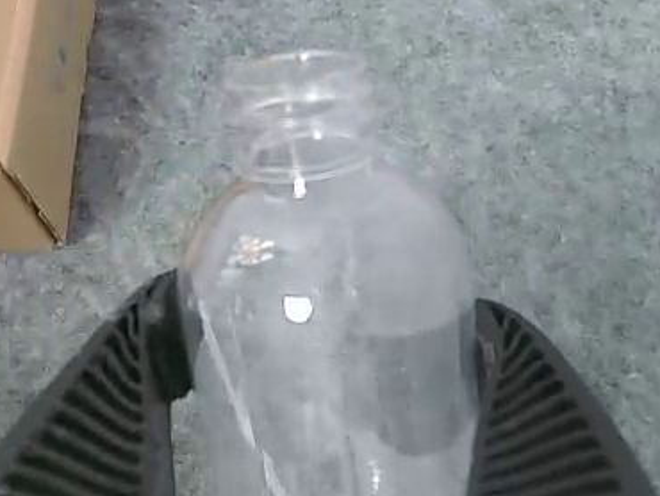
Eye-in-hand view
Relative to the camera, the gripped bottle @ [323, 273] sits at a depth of 127mm.
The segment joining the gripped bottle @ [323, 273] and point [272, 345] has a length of 14mm.
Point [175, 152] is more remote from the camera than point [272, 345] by 127mm.
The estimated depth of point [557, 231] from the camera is 252mm.
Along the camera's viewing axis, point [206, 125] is 259mm out.
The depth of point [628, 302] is 244mm.
